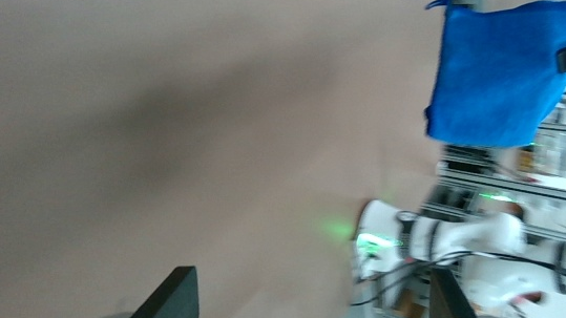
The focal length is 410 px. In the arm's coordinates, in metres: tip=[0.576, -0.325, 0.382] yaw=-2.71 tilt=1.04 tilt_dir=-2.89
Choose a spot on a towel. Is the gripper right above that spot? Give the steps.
Towel: pixel (500, 83)
Spot straight below the gripper: left of the image
Offset right in the image ≈ 0.367 m
Offset up in the image ≈ 0.050 m
Image right, in the arm's axes = (cos(yaw), sin(yaw)) = (cos(-2.71), sin(-2.71)) = (-0.908, -0.418)
Image up, in the arm's axes = (-sin(yaw), cos(yaw)) = (0.418, -0.908)
Move = offset right * image right + offset up * image up = 0.367 * (-0.908, -0.418) + 0.050 * (0.418, -0.908) = (-0.312, -0.199) m
Goal = tip + move = (0.576, -0.325) + (-0.312, -0.199) = (0.264, -0.524) m
Length of the move = sqrt((-0.312)^2 + (-0.199)^2) = 0.370 m
Lined up (within 0.02 m)? 0.370 >= 0.02, so no
